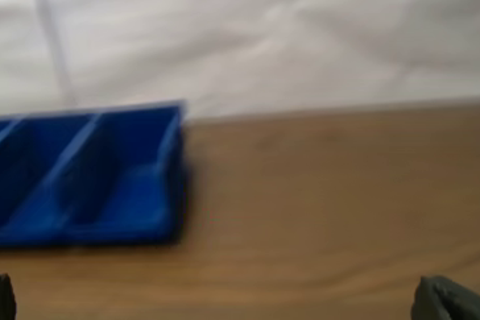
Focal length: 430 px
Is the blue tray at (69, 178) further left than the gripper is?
Yep.

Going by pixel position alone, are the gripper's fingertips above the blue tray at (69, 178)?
Nope.

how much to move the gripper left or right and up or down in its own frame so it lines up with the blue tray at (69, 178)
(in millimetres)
140 millimeters left, 140 millimeters down.

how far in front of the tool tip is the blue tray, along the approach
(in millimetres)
255 millimeters.

